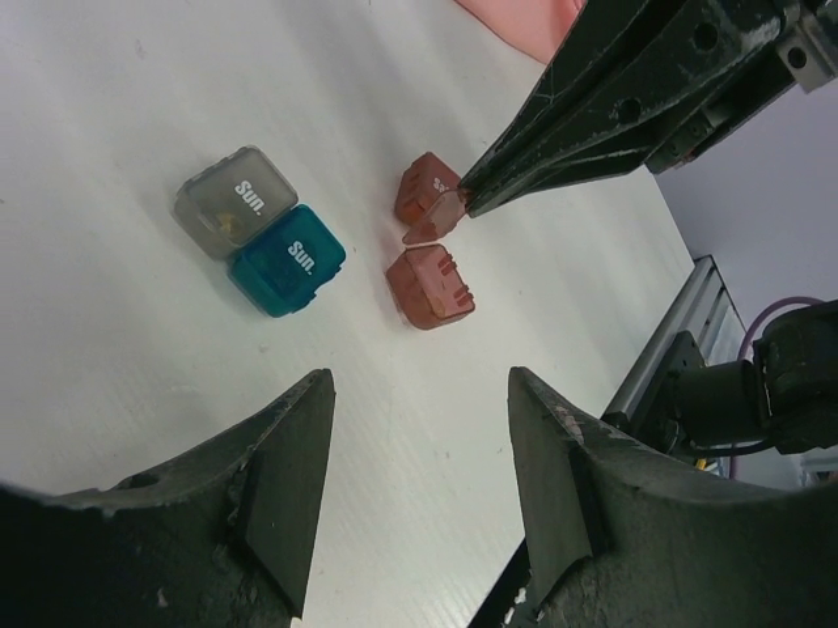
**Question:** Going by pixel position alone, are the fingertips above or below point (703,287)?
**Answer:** below

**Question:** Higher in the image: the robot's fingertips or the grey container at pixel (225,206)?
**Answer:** the grey container at pixel (225,206)

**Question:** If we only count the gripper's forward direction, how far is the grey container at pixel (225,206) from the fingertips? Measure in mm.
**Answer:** 62 mm

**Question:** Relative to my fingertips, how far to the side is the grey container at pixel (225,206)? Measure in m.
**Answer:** 0.067 m to the left

